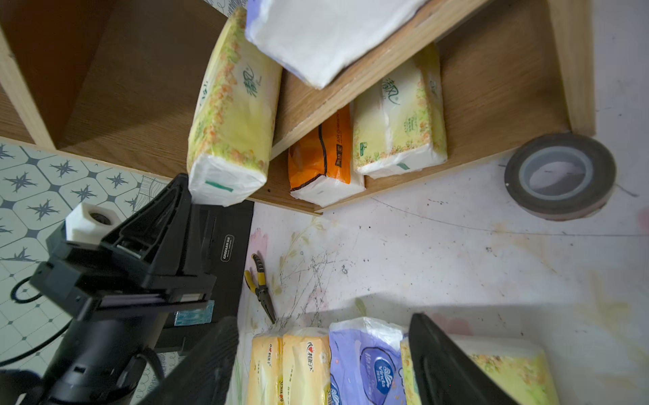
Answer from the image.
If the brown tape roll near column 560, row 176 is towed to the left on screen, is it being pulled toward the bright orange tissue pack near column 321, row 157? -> Yes.
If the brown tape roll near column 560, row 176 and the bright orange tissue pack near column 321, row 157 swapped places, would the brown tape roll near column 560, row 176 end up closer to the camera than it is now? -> No.
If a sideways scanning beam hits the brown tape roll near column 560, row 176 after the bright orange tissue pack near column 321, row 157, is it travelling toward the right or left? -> Right.
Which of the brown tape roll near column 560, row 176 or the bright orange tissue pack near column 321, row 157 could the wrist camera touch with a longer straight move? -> The bright orange tissue pack.
